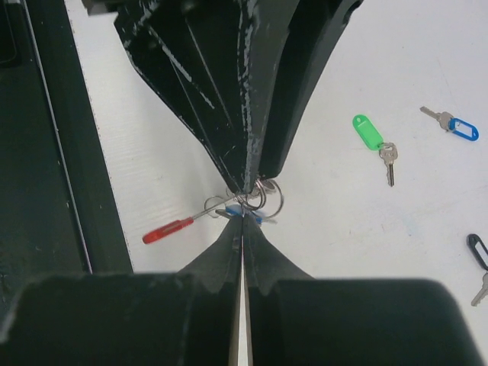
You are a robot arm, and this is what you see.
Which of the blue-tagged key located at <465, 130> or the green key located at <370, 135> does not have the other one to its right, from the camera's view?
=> The blue-tagged key.
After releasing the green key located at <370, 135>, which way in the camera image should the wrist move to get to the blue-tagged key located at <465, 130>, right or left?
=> Right.
